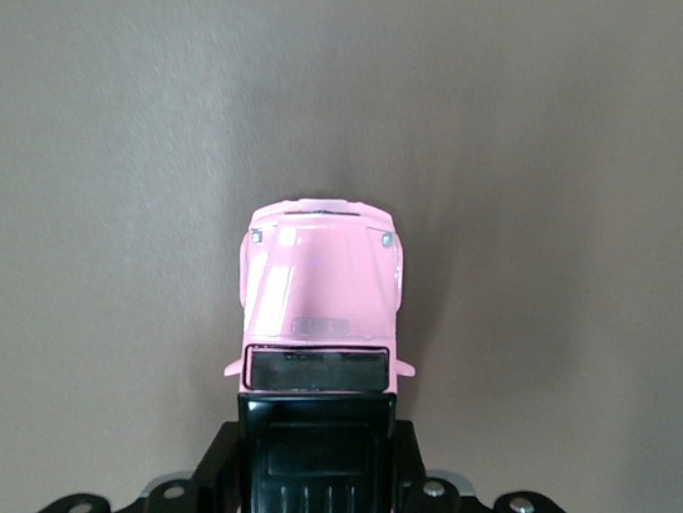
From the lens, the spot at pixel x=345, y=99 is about 7 in away.
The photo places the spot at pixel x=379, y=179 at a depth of 7 in.
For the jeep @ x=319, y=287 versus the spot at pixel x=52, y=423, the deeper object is the spot at pixel x=52, y=423.
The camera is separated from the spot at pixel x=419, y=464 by 5 in.
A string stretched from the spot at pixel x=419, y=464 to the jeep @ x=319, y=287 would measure 2 in.
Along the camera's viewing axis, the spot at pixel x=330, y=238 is 6 in out.
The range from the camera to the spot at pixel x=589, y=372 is 7 in.
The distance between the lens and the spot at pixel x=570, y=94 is 7 in.
